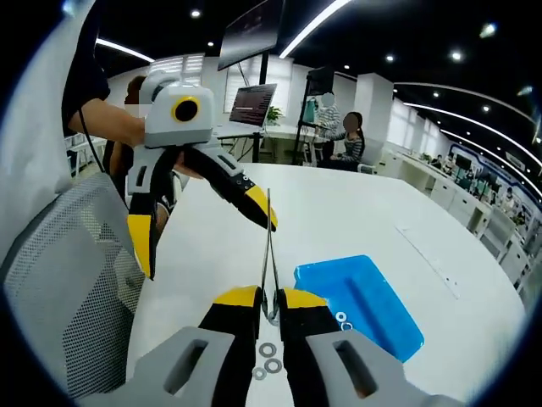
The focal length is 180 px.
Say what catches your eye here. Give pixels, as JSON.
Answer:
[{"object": "tweezers", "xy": [269, 242]}]

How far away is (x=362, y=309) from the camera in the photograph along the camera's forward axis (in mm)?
202

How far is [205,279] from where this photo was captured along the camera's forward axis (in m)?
0.227

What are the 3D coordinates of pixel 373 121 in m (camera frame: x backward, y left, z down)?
(-3.289, -2.305, -1.946)

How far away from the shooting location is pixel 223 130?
0.760 metres

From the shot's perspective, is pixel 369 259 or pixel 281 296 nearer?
pixel 281 296

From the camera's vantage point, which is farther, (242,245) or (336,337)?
(242,245)

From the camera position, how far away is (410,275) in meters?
0.256

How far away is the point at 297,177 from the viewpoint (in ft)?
2.079

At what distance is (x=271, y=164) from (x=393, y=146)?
4921 millimetres

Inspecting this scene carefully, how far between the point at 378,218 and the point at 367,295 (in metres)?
0.303

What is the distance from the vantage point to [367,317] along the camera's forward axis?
18.8 cm

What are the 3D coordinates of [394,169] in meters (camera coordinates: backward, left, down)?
(-2.563, -2.139, -0.659)

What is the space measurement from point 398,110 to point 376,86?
1491mm

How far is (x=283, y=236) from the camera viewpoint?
337 millimetres

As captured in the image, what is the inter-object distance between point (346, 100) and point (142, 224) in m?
5.043

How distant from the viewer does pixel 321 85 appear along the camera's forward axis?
148.5 centimetres

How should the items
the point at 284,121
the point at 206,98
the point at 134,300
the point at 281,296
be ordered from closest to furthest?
the point at 281,296
the point at 206,98
the point at 134,300
the point at 284,121
